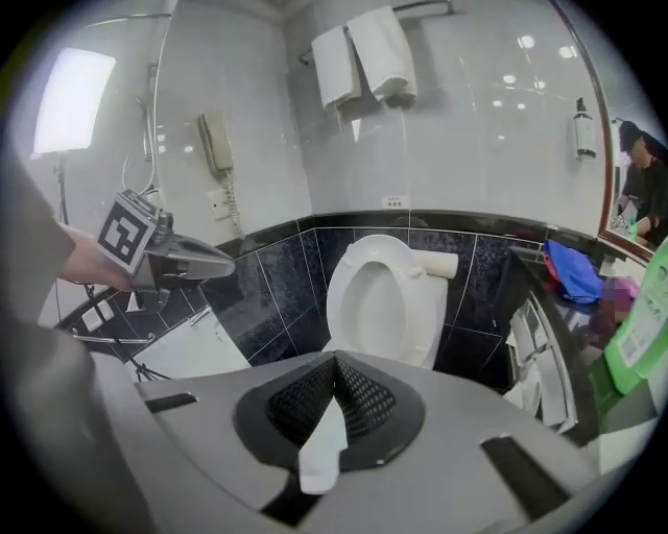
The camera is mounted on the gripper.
The camera depth at pixel (350, 193) is 0.603 m.
Between pixel (216, 264) and pixel (228, 363), the lens is nearest to pixel (216, 264).
Seen from the camera, pixel (409, 155) lies at a depth of 0.420 m.
